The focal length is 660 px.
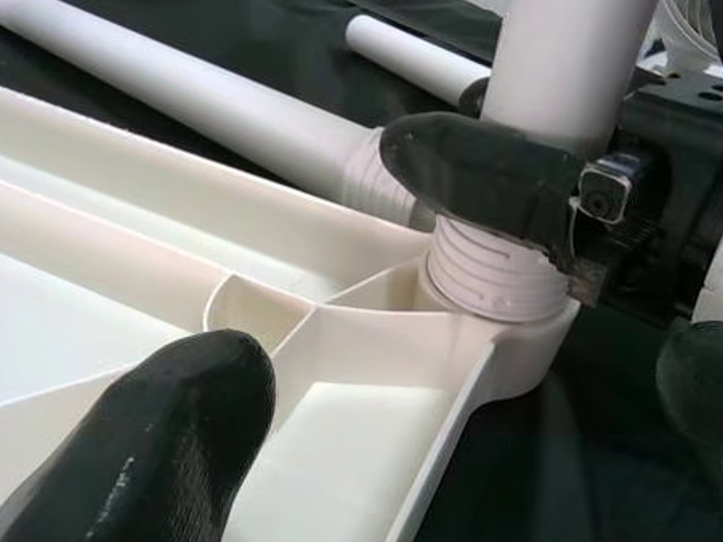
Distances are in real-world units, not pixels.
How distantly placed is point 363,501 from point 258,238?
10.5cm

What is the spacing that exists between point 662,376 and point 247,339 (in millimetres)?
62

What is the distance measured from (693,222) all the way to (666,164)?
13 mm

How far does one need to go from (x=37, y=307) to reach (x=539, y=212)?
15.1cm

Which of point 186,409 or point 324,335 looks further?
point 324,335

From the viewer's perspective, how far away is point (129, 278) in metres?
0.204

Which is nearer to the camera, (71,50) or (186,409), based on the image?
(186,409)

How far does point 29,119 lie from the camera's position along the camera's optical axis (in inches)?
9.86

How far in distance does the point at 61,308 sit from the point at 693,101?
18.1 centimetres

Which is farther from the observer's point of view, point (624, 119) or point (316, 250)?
point (316, 250)

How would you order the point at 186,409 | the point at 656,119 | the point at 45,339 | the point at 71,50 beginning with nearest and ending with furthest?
the point at 186,409, the point at 656,119, the point at 45,339, the point at 71,50

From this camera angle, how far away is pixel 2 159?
262mm

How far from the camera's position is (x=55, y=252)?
0.700ft

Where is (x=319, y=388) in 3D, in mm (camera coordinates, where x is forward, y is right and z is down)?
(184, -11, 33)

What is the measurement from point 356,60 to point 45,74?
187 millimetres

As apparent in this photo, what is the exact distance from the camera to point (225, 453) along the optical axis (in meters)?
0.082

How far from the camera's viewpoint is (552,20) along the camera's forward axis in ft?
0.460

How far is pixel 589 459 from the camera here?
204mm

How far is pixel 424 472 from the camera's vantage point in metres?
0.142

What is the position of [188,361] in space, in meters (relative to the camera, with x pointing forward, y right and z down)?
(0.082, -0.021, 0.011)

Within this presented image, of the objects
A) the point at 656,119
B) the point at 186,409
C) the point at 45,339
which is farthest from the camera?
the point at 45,339

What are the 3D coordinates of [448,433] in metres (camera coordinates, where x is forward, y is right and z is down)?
(0.155, 0.021, 0.039)

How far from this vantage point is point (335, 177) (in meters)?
0.240
